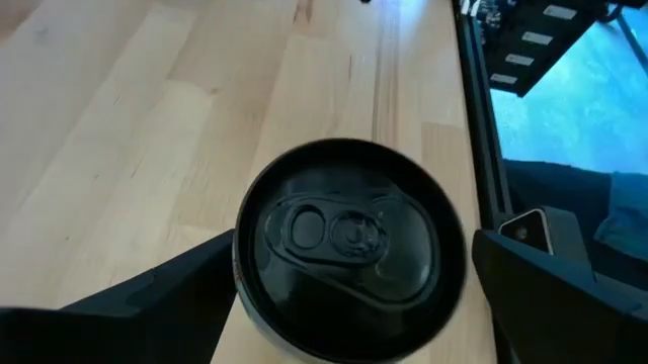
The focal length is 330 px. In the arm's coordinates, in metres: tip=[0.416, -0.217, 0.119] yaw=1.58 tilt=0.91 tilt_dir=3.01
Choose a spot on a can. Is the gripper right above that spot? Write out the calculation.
Can: pixel (348, 264)
Going straight down, the gripper lands at: (357, 242)
Offset right in the picture ≈ -0.011 m
Offset up in the picture ≈ -0.017 m
Picture right, in the arm's axes = (cos(yaw), sin(yaw)) = (cos(1.58), sin(1.58)) = (-0.009, 1.000)
Picture up, in the arm's axes = (-sin(yaw), cos(yaw)) = (-1.000, -0.009)
Move = offset right × picture right + offset up × picture up = -0.011 × (-0.009, 1.000) + (-0.017) × (-1.000, -0.009) = (0.017, -0.011) m
Target = tip + move = (0.416, -0.217) + (0.017, -0.011) = (0.433, -0.228) m
Distance to move = √(0.017² + (-0.011)²) = 0.02025 m
Lined up (within 0.02 m)? 0.02025 ≥ 0.02, so no
